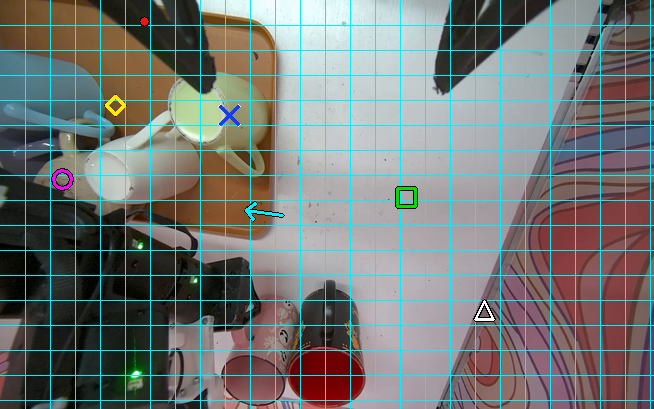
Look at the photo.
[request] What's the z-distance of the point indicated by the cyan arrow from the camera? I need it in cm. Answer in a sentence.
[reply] The camera is 35.2cm from the point indicated by the cyan arrow.
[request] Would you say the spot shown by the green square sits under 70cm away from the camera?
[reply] yes
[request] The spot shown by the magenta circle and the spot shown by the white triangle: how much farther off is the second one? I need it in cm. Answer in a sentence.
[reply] It's 17.3cm deeper.
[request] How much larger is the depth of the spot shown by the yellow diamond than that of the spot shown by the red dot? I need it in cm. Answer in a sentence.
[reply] The spot shown by the yellow diamond is farther by 25.7cm.
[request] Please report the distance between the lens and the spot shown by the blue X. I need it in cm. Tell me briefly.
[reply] About 21.7cm.
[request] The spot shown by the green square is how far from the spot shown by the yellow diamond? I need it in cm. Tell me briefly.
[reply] Roughly 42.7cm.
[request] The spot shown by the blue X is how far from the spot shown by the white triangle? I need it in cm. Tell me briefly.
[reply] Just about 52.5cm.
